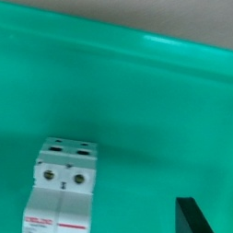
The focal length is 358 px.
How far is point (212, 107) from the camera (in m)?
0.237
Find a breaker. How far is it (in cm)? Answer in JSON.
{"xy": [60, 222], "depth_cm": 18.6}
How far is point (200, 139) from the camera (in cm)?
24.3
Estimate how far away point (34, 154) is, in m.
0.251
